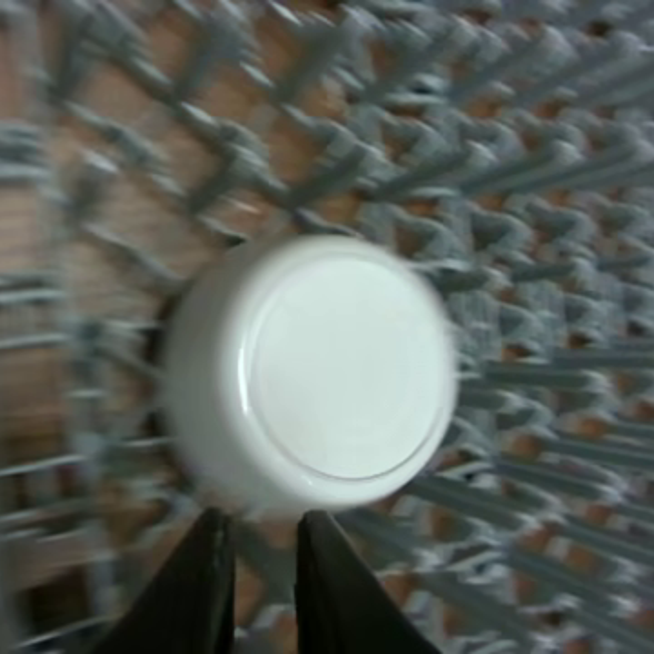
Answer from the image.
Operator: How big is the sideways gap from the hand to the pale grey bowl at pixel (315, 371), and which way?
Robot: Roughly 0.017 meters to the right.
Operator: The pale grey bowl at pixel (315, 371): how far in front of the fingers, along the direction the hand points?
Robot: Still 0.106 meters.
